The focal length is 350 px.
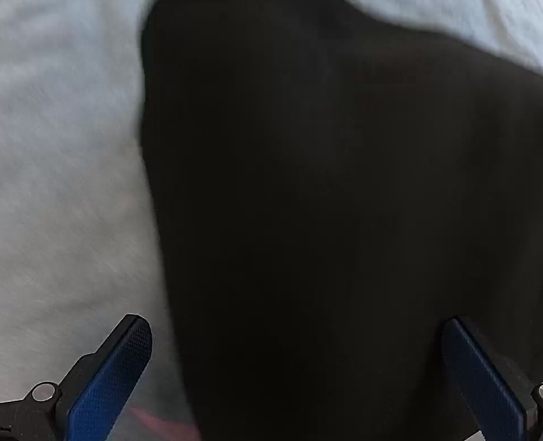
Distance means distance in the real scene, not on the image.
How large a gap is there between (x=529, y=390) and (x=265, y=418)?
0.266 feet

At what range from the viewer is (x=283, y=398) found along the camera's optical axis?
99 millimetres

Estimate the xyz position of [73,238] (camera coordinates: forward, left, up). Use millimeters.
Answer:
(97, 64, -6)

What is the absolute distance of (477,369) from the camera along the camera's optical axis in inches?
3.25

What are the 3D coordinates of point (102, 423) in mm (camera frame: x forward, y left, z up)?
(69, 45, -53)

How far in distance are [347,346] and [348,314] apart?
0.01 m

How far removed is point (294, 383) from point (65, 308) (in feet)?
0.26

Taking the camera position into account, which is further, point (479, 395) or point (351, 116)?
point (351, 116)

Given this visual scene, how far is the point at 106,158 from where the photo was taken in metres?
0.10

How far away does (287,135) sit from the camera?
0.10 m

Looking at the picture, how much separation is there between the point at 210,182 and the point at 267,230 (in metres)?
0.02

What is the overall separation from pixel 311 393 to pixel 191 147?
87 millimetres

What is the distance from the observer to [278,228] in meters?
0.10

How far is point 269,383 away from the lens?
0.10 metres

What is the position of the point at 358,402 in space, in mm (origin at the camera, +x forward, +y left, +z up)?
(101, -28, -62)

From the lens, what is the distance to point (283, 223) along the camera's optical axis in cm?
10.2

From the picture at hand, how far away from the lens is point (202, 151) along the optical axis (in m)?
0.10

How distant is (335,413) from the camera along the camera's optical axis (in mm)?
100

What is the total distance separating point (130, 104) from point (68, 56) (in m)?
0.04
